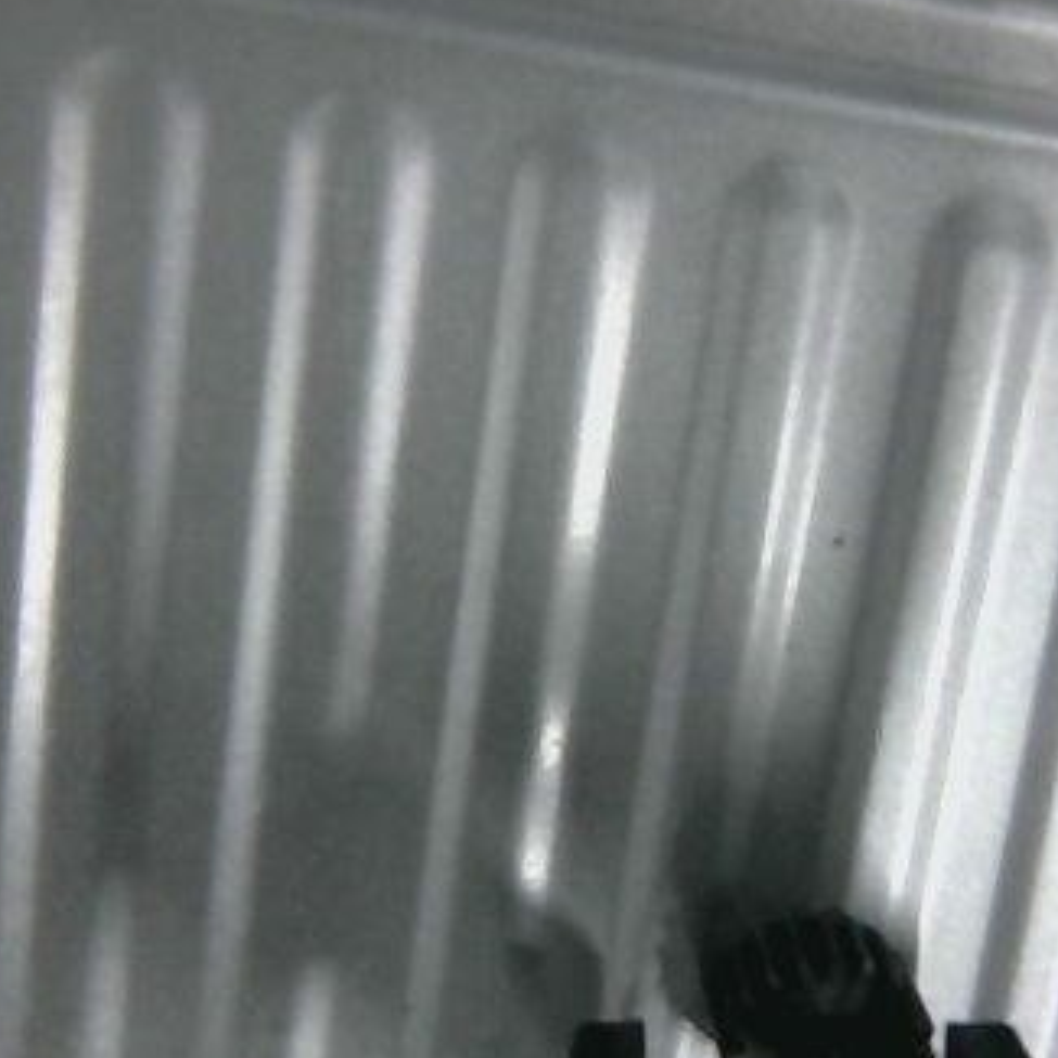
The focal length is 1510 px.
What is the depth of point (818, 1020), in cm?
14.9
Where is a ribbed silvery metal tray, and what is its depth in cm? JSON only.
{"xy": [428, 392], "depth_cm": 14.4}
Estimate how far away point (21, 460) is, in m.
0.140
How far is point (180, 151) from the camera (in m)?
0.136
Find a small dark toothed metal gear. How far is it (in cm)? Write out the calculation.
Location: (812, 997)
Opposite edges: (719, 1056), (922, 1009)
Span in pixels = √((922 − 719)² + (1056 − 1009)²) = 208 px
Physical span ≈ 2.1 cm
Depth = focal length × physical span / span in pixels = 1510 × 2.1 / 208 = 15.2 cm
